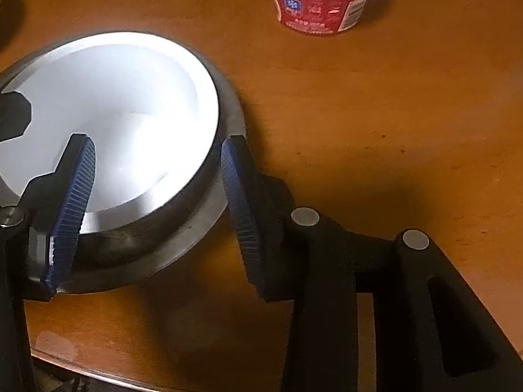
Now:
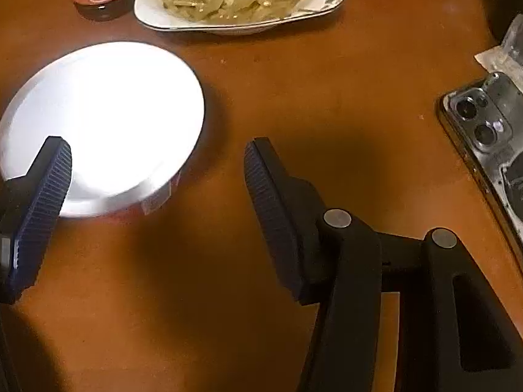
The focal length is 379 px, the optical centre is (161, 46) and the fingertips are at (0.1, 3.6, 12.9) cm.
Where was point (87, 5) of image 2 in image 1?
out of view
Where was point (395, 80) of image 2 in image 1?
[502, 6]
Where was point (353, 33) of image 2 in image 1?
out of view
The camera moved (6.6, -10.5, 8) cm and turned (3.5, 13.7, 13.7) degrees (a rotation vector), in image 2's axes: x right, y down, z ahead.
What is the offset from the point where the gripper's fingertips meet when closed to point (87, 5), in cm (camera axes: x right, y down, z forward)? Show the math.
In image 1: out of view, so can't triangulate
Depth: about 32.4 cm
Right of the camera = (x - centre x) * depth / focal length = (87 - 161) * 32.4 / 379 = -6.3 cm
Down from the camera = (y - centre y) * depth / focal length = (5 - 46) * 32.4 / 379 = -3.5 cm
From the fingertips = (right, down, depth) - fingertips = (-6.3, -3.5, 32.4) - (0.1, 3.6, 12.9) = (-6.4, -7.1, 19.5) cm
Between the fingers? no
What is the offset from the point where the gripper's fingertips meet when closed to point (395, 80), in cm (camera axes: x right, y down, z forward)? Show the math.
In image 1: (502, 6)
Lens distortion: too large to triangulate
Depth: about 22.2 cm
Right of the camera: about 16.0 cm
Down from the camera: about 2.3 cm
From the fingertips = (right, down, depth) - fingertips = (16.0, 2.3, 22.2) - (0.1, 3.6, 12.9) = (15.9, -1.3, 9.3) cm
Between the fingers? no
